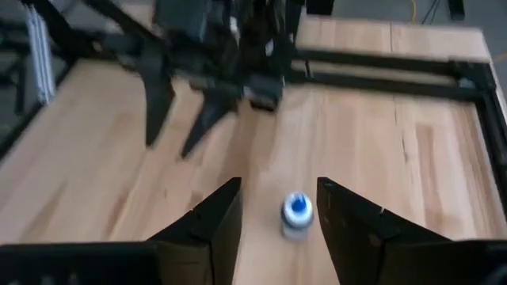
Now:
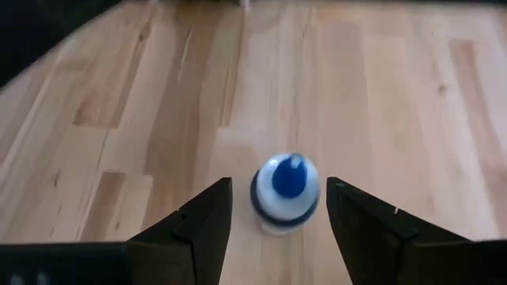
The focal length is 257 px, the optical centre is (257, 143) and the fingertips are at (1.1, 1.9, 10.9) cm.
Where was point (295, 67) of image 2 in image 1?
[311, 135]
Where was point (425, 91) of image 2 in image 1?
[395, 158]
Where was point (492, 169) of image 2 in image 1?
[433, 212]
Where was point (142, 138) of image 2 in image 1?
[215, 174]
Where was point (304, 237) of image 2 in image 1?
[308, 242]
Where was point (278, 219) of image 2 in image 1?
[292, 223]
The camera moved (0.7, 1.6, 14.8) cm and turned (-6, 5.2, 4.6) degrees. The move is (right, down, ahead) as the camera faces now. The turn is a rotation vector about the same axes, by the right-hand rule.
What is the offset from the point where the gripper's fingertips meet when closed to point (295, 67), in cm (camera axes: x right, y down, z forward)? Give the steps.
Match in image 1: (311, 135)
Lens distortion: small
Without the rotation = (311, 135) rotated by (6, -5.2, -4.6) degrees = (286, 105)
Disparity in y = 105 - 67 = 38 px
Pixels from centre = 105 - 143 = -38 px
Depth = (focal length * move down - pixels from centre * move ahead) / disparity = (257 * 1.6 - (-38) * 14.8) / 38 = (411.2 - (-562.4)) / 38 = 973.6 / 38 = 25.6 cm
Right of the camera = (x - centre x) * depth / focal length = (295 - 257) * 25.6 / 257 = 3.8 cm
Down from the camera = (y - centre y) * depth / focal length = (67 - 143) * 25.6 / 257 = -7.6 cm
From the fingertips = (right, down, depth) - fingertips = (3.8, -7.6, 25.6) - (1.1, 1.9, 10.9) = (2.7, -9.5, 14.7) cm
Would the fingertips close on that exact spot? no
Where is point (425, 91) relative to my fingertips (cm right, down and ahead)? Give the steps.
Match in image 1: (395, 158)
Lens distortion: small
Without the rotation = (395, 158) rotated by (6, -5.2, -4.6) degrees = (366, 121)
Disparity in x = 366 - 425 = -59 px
Pixels from centre = 366 - 257 = 109 px
Depth = (focal length * move right - pixels from centre * move ahead) / disparity = (257 * 0.7 - 109 * 14.8) / (-59) = (179.9 - 1613.2) / (-59) = -1433.3 / (-59) = 24.3 cm
Right of the camera ≈ 16.1 cm
Down from the camera ≈ -4.9 cm
From the fingertips = (right, down, depth) - fingertips = (16.1, -4.9, 24.3) - (1.1, 1.9, 10.9) = (15.0, -6.8, 13.4) cm
Would the fingertips close on that exact spot? no
